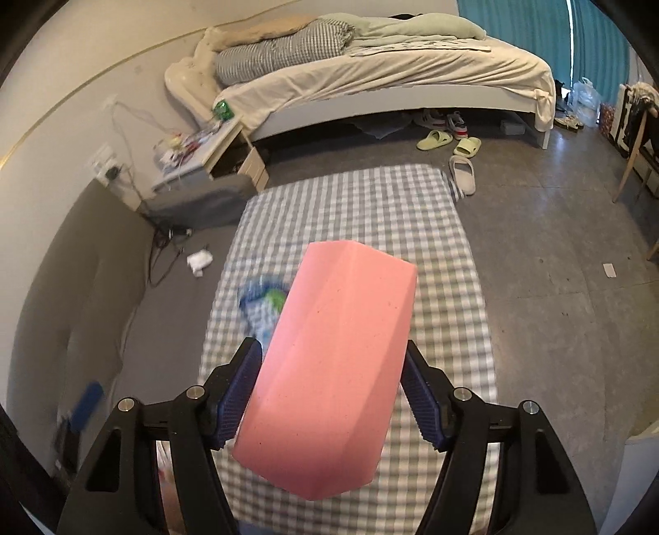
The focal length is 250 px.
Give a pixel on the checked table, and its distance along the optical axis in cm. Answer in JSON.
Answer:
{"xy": [445, 264], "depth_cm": 31.6}

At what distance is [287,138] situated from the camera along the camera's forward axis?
64.50 inches

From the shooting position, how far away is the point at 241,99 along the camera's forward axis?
1.110 m

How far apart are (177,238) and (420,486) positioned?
1082 mm

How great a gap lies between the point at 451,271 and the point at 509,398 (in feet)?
1.974

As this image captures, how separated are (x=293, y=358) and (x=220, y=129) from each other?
134.5 cm

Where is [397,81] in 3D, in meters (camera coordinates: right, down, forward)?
(0.337, -0.969, 0.954)

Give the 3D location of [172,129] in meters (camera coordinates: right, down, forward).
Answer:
(-0.894, -0.836, 1.065)

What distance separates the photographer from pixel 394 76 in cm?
92.9

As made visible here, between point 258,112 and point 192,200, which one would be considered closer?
point 192,200

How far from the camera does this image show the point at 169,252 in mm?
873

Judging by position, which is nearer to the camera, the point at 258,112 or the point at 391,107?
the point at 391,107

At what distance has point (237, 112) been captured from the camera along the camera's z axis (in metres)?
1.138

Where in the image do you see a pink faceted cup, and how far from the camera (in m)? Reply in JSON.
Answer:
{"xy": [330, 362], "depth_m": 0.088}

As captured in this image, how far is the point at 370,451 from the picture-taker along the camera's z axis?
0.249 ft

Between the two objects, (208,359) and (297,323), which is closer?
(297,323)

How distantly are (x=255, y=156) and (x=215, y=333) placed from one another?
1256 mm

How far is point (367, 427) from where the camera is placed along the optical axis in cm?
7.9

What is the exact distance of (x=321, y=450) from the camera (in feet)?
0.236
